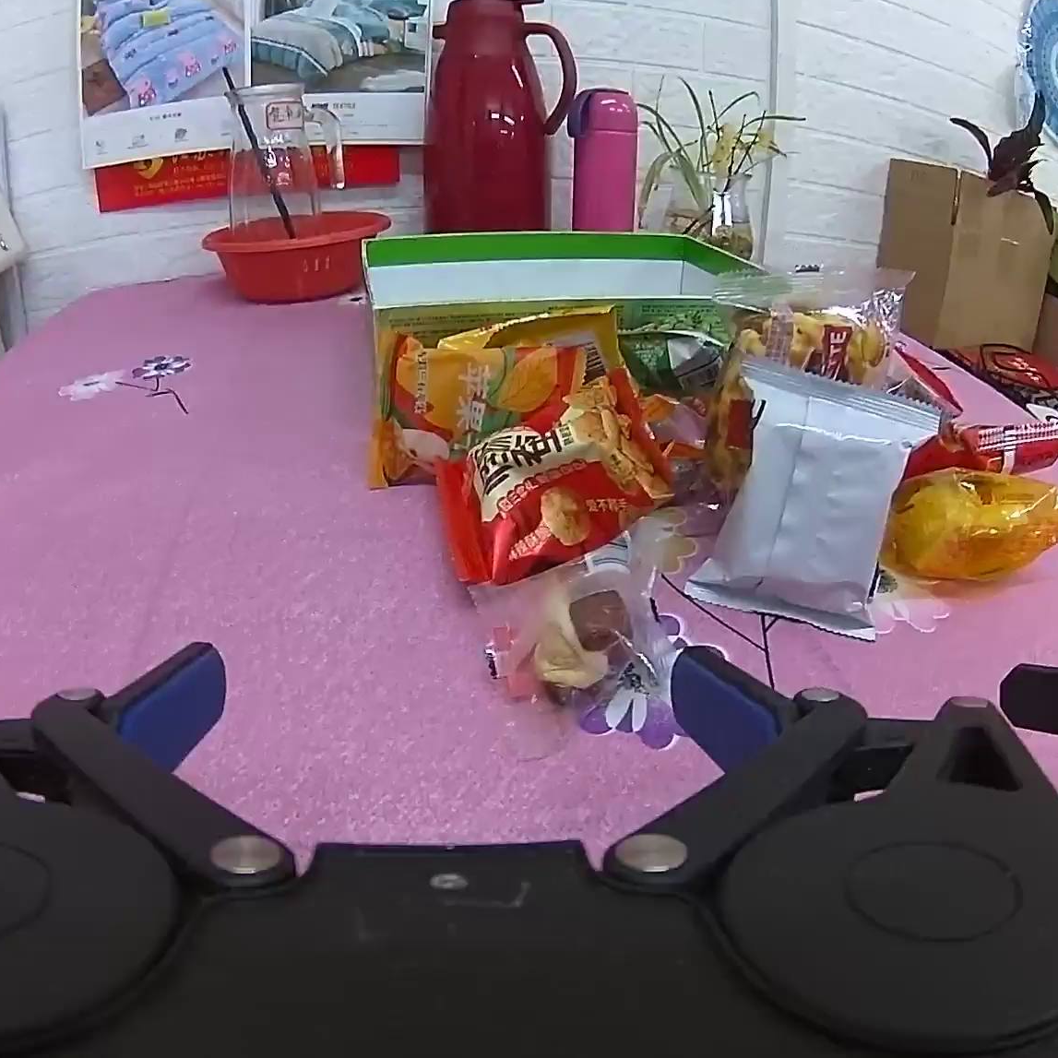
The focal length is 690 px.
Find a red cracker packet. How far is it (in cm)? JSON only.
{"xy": [548, 489], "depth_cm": 25.2}
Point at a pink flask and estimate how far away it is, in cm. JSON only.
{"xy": [604, 114], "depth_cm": 55.8}
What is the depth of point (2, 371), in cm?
49.1
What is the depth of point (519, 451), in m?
0.25
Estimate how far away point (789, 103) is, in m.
0.69
